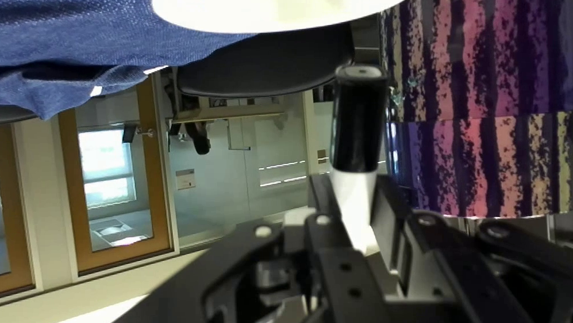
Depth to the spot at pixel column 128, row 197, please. ~4416 mm
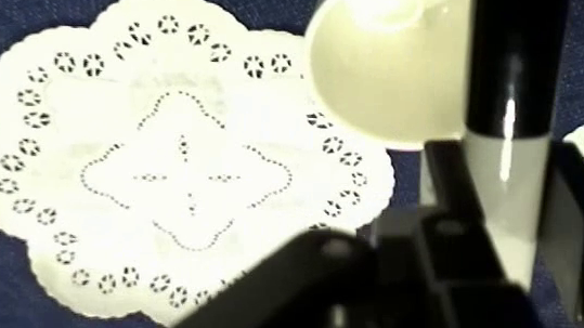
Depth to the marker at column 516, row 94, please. ~153 mm
